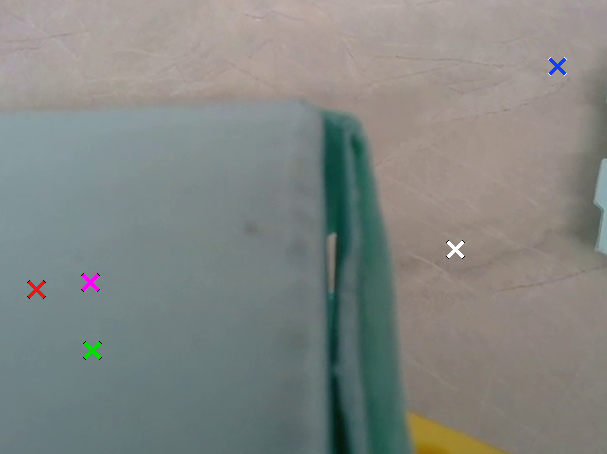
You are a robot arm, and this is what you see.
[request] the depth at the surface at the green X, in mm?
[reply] 128 mm
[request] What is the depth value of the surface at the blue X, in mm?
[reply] 202 mm
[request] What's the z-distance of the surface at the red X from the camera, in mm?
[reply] 143 mm
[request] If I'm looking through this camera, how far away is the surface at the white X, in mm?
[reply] 176 mm
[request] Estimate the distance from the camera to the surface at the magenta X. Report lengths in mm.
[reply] 143 mm
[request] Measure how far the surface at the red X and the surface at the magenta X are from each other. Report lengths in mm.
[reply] 16 mm
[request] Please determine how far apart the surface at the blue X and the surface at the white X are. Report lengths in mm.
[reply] 98 mm
